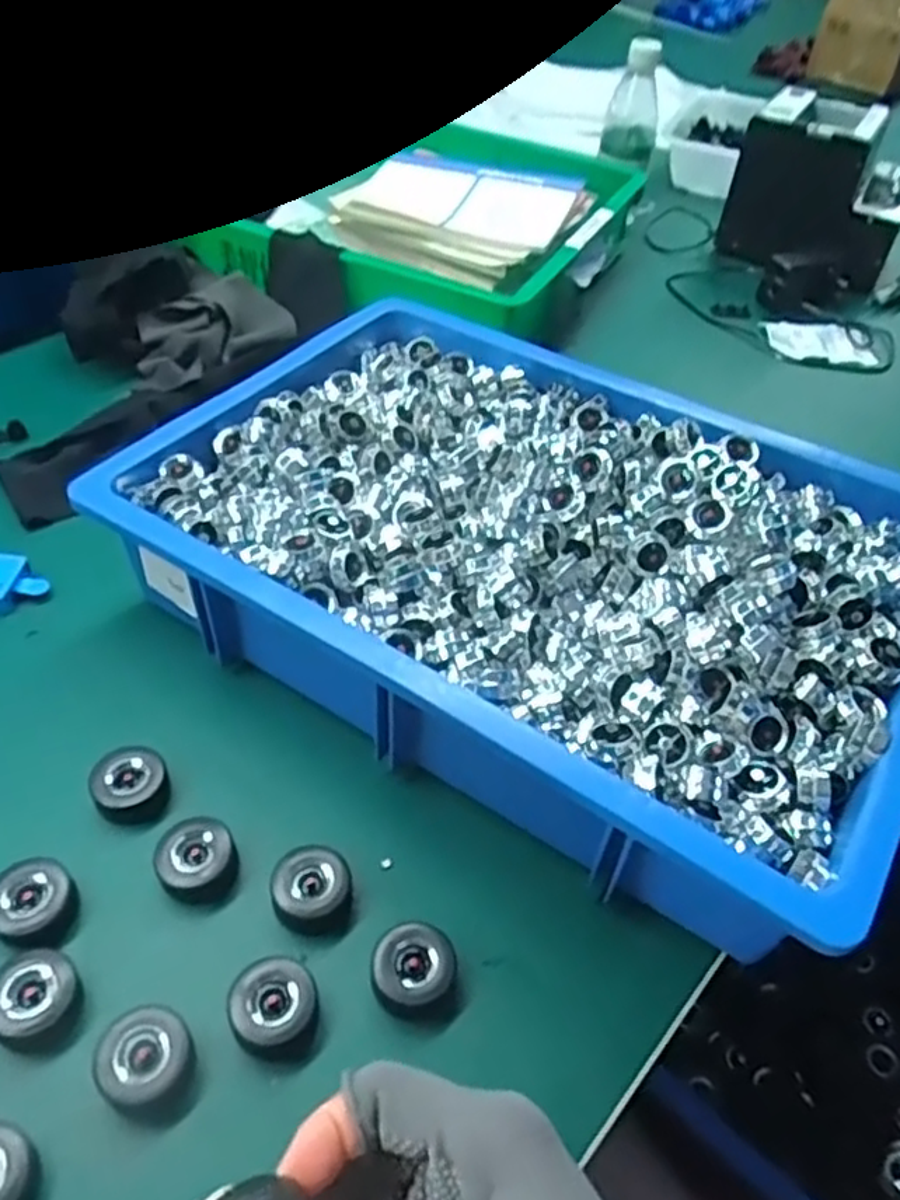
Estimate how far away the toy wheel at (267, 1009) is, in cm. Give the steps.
Opposite edges: (272, 957), (272, 1060)
True size ≈ 4.5 cm
Size in pixels = 1060 - 957 = 103 px
Focal length ≈ 850 px
Distance = focal length × true size / size in pixels = 850 × 4.5 / 103 = 37.1 cm
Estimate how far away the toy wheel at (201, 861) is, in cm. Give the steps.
Opposite edges: (196, 817), (197, 905)
True size ≈ 4.3 cm
Size in pixels = √((197 - 196)² + (905 - 817)²) = 88 px
Distance = focal length × true size / size in pixels = 850 × 4.3 / 88 = 41.5 cm
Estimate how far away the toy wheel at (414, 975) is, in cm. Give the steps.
Opposite edges: (415, 922), (415, 1018)
True size ≈ 4.4 cm
Size in pixels = 1018 - 922 = 96 px
Distance = focal length × true size / size in pixels = 850 × 4.4 / 96 = 39.0 cm
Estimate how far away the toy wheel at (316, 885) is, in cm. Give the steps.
Opposite edges: (311, 845), (311, 935)
True size ≈ 4.4 cm
Size in pixels = 935 - 845 = 90 px
Distance = focal length × true size / size in pixels = 850 × 4.4 / 90 = 41.6 cm
